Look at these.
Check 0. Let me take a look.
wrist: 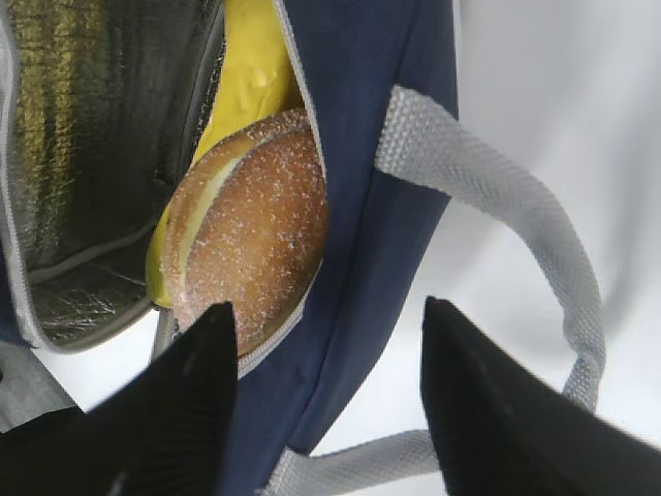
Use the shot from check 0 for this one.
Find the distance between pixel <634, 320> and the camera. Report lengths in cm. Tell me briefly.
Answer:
The distance between the lens and pixel <634, 320> is 23.9 cm.
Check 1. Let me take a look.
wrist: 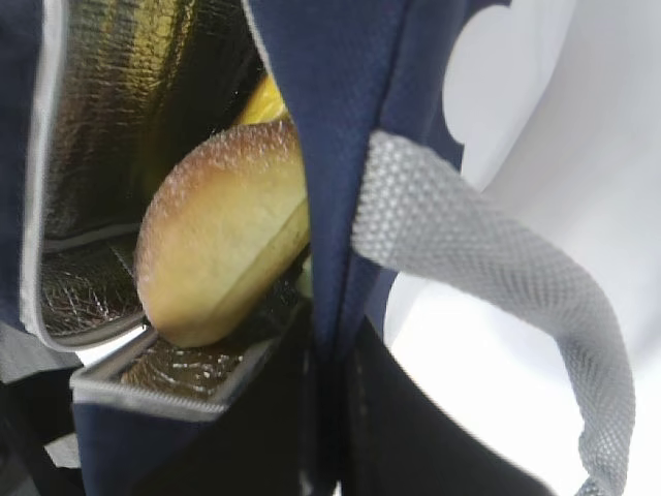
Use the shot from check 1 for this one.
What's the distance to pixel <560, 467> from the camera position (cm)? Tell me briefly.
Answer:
Pixel <560, 467> sits 26.5 cm from the camera.
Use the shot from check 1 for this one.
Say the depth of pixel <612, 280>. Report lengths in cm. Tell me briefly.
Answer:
Measured from the camera, pixel <612, 280> is 25.4 cm away.
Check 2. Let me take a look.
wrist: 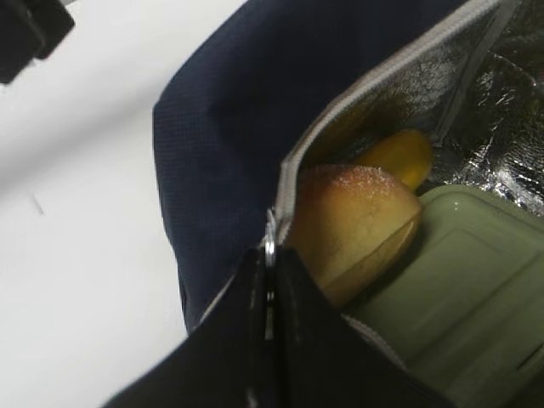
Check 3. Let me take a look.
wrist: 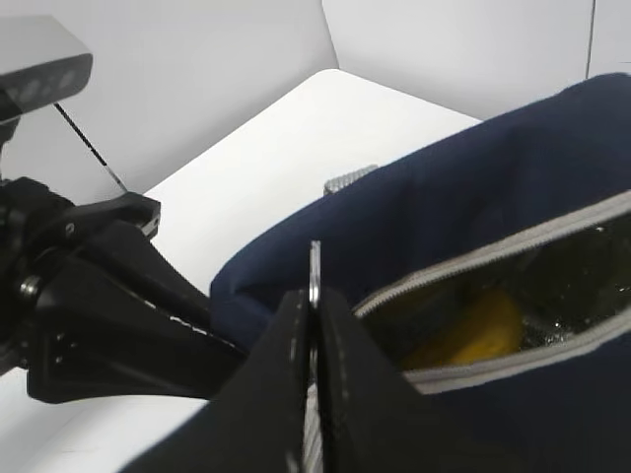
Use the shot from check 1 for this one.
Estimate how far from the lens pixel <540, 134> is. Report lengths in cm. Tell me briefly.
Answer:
Relative to the camera, pixel <540, 134> sits at a depth of 27.3 cm.
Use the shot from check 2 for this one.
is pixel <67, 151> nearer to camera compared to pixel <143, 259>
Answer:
Nope.
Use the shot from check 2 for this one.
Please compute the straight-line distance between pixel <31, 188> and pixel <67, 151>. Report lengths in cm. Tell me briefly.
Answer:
As the crow flies, pixel <31, 188> to pixel <67, 151> is 5.0 cm.
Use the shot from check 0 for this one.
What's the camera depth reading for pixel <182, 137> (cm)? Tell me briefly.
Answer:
Pixel <182, 137> sits 32.1 cm from the camera.
